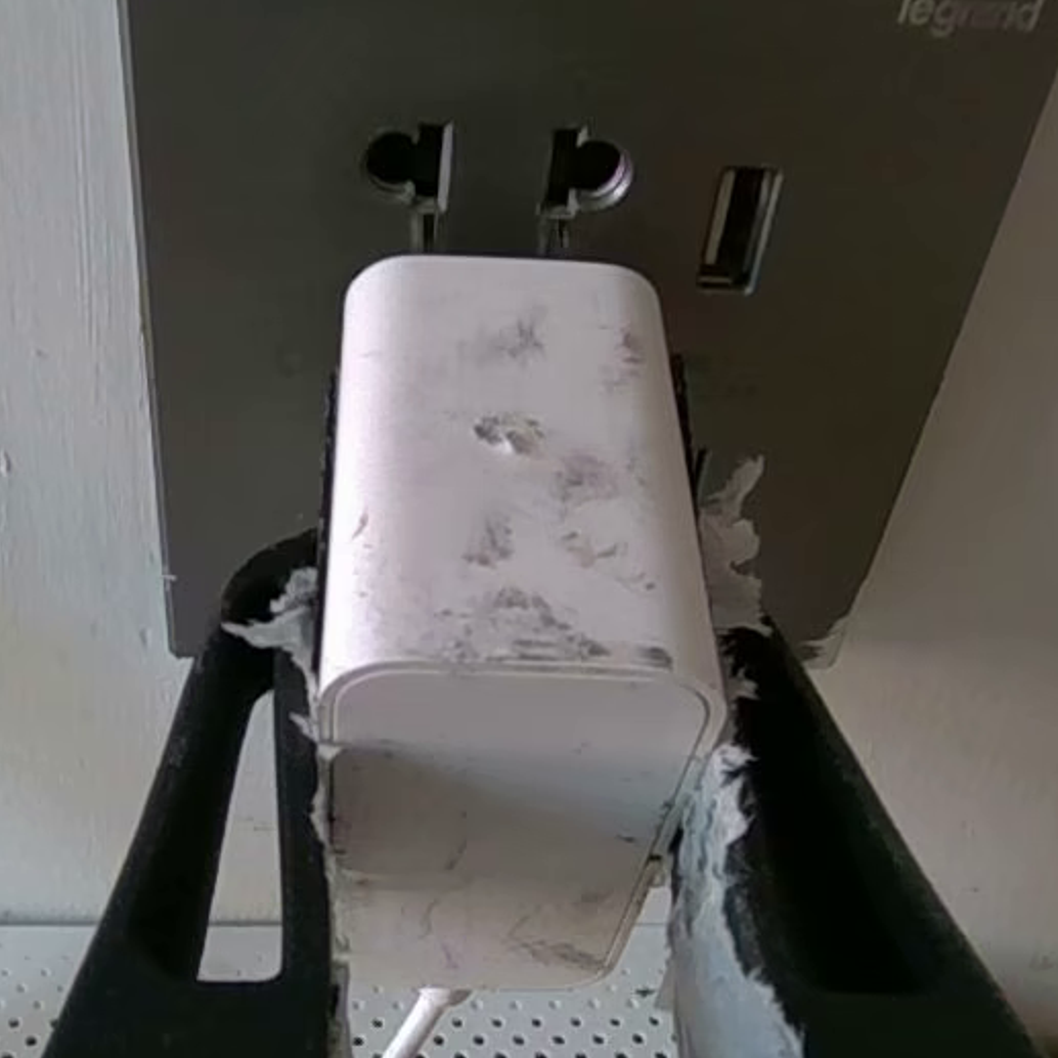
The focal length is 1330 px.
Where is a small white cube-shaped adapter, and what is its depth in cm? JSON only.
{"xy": [518, 702], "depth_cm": 9.7}
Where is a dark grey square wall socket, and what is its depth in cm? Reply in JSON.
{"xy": [700, 99], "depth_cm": 12.5}
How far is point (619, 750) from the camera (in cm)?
10.1
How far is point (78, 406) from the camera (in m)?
0.159
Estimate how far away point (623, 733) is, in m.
0.099
